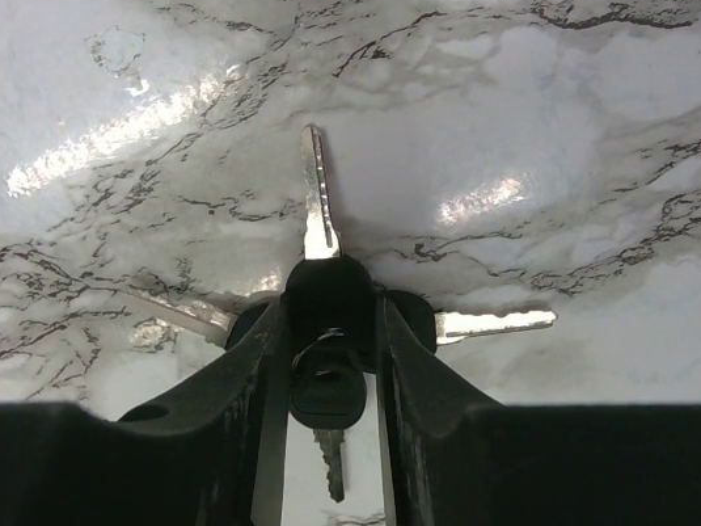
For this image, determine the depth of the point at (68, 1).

About 12.7 centimetres from the camera.

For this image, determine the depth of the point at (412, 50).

About 12.8 centimetres from the camera.

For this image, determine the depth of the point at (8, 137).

About 14.2 centimetres from the camera.

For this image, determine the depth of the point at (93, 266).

About 15.8 centimetres from the camera.

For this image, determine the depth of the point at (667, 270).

About 15.0 centimetres from the camera.

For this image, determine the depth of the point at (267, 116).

About 13.6 centimetres from the camera.

